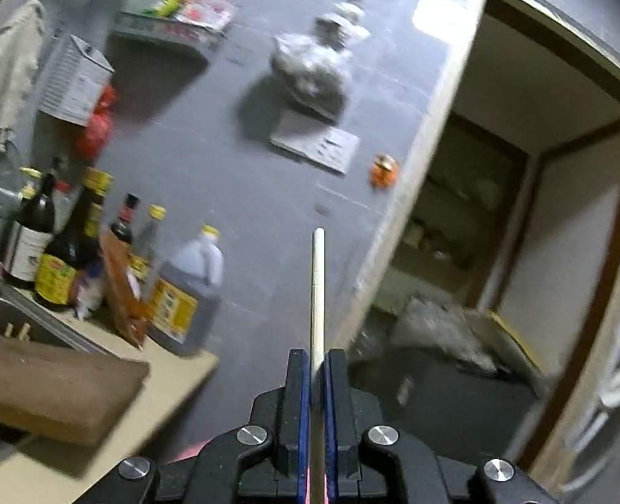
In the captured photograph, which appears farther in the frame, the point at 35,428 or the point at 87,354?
the point at 87,354

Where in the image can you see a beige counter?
(2,502)

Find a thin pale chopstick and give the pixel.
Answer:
(317, 280)

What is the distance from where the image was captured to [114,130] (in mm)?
790

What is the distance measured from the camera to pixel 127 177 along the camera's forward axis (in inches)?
31.05

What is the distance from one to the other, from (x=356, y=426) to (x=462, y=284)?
2198 millimetres

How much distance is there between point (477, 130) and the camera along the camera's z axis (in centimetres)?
208.0

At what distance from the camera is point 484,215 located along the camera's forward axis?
6.802ft

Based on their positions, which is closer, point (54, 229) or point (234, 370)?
point (54, 229)

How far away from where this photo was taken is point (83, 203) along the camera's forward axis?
0.600 meters

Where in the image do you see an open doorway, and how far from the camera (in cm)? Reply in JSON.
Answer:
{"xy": [525, 250], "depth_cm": 177.9}

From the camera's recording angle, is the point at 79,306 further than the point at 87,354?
Yes

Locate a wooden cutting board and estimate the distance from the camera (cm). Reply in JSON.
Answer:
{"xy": [2, 385], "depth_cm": 27.7}

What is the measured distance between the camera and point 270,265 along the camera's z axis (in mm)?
786

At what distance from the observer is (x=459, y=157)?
82.44 inches

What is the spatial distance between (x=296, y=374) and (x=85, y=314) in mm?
679

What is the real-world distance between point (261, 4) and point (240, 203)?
0.513m

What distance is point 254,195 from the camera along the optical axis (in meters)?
0.786

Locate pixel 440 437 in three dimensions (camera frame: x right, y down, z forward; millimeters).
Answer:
(450, 638, 1137)

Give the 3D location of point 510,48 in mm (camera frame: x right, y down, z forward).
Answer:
(908, -935, 1367)

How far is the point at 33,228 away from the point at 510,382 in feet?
4.878
